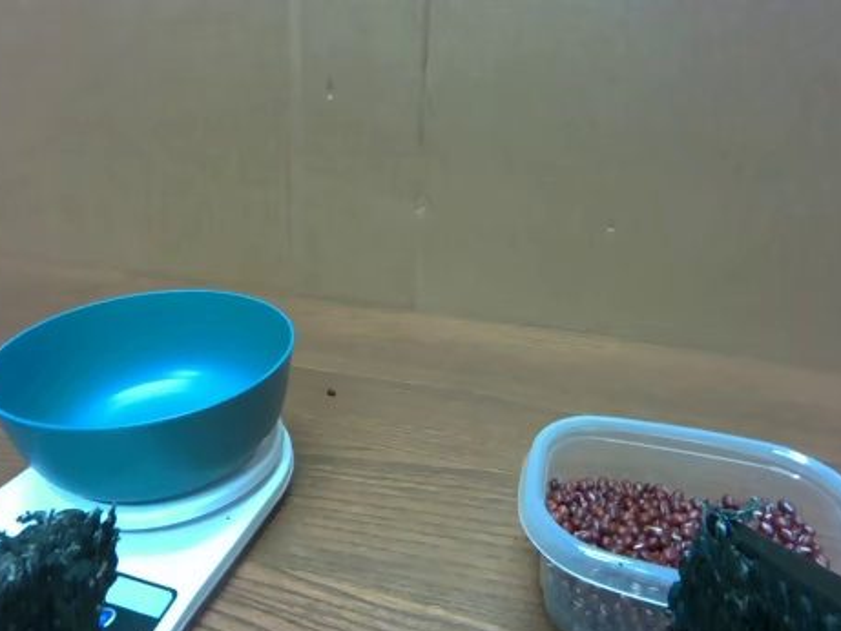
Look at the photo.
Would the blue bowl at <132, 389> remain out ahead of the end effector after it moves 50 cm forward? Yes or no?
no

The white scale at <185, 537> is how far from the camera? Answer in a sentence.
The white scale at <185, 537> appears at a camera distance of 31.2 cm.

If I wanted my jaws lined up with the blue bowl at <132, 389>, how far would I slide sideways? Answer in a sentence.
To be in line with the blue bowl at <132, 389>, the fingertips should slide 18.6 cm left.

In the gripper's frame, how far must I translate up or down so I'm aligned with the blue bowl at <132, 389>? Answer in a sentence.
The gripper's vertical error to the blue bowl at <132, 389>, expressed in its own frame, is 13.3 cm down.

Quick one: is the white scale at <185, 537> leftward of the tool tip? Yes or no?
yes

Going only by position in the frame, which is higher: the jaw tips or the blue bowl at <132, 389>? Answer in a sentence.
The blue bowl at <132, 389> is higher in the frame.

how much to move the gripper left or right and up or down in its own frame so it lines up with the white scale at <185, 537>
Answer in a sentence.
The sideways and vertical offset from the gripper's axis to the white scale at <185, 537> is 11.8 cm left and 16.0 cm down.

